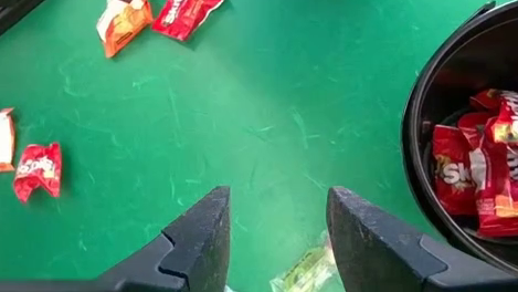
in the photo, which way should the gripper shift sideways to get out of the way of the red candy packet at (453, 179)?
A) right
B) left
B) left
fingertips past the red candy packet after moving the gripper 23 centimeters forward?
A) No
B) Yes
B) Yes
